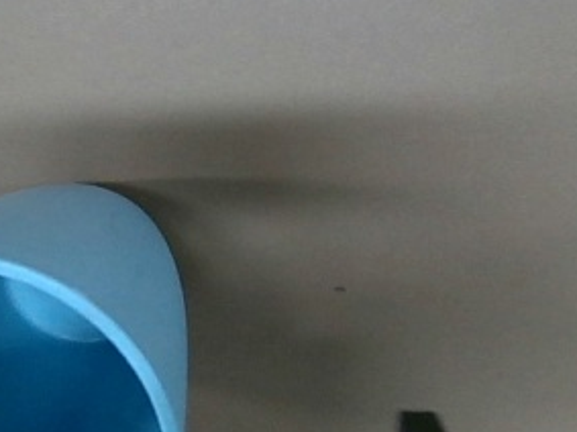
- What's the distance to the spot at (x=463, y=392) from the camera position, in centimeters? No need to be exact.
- About 25 cm.
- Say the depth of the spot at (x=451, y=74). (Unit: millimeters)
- It's about 222 mm away.
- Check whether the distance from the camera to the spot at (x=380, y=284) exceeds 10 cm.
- Yes.
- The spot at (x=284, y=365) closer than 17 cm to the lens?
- No.
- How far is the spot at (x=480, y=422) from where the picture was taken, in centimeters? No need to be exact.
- Maybe 26 cm.
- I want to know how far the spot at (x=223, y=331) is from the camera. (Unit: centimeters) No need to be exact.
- Looks like 24 cm.
